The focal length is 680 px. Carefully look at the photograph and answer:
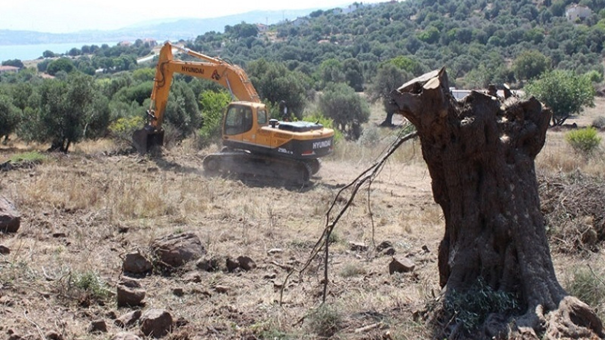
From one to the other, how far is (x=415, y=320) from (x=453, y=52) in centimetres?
6197

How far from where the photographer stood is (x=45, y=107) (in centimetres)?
1977

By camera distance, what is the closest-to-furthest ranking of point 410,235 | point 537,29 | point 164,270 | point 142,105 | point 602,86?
1. point 164,270
2. point 410,235
3. point 142,105
4. point 602,86
5. point 537,29

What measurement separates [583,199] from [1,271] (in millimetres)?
7944

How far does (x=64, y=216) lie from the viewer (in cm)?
1117

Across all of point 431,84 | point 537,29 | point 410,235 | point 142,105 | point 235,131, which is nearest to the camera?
point 431,84

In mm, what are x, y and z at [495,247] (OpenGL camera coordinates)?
(1629, -654, -5742)

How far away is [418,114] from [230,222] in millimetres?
6512

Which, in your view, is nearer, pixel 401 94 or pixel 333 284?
pixel 401 94

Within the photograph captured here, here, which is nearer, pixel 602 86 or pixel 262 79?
pixel 262 79

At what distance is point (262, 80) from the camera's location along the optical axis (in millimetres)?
26203

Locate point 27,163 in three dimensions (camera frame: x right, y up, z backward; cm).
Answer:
(-637, 15, -1574)

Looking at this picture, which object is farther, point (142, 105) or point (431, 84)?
point (142, 105)

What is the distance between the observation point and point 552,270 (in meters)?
5.64

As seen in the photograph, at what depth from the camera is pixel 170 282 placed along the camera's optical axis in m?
7.99

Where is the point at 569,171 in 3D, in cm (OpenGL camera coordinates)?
(604, -3, -1535)

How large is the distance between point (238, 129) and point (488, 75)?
111 ft

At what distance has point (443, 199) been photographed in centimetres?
622

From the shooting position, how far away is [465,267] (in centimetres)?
579

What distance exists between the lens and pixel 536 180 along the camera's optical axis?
596 centimetres

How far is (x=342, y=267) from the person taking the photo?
8.79 meters

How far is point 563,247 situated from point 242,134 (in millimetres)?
8821

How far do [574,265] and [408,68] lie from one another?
3695 cm
